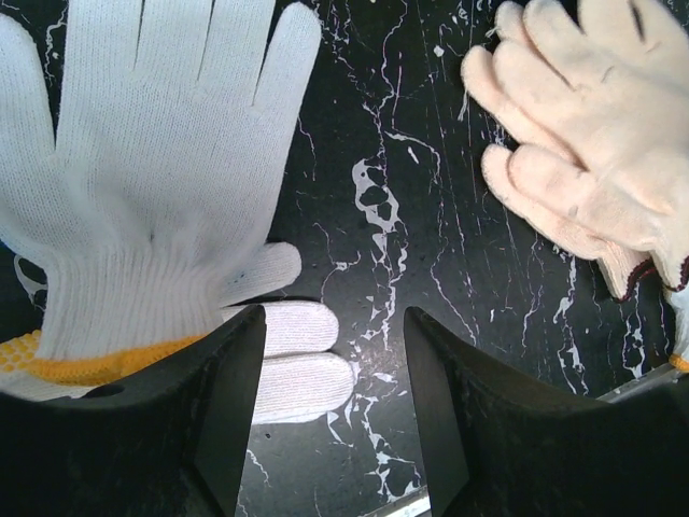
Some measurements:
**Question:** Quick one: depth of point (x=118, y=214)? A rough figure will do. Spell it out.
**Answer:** seven inches

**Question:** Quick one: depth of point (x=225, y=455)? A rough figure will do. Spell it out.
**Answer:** four inches

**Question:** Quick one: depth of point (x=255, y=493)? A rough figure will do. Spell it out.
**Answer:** nine inches

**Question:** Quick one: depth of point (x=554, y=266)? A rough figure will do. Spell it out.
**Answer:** eleven inches

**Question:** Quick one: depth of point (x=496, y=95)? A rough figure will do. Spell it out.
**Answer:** ten inches

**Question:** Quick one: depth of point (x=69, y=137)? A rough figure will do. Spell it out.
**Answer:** seven inches

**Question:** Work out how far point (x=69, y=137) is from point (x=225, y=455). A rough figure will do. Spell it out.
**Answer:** six inches

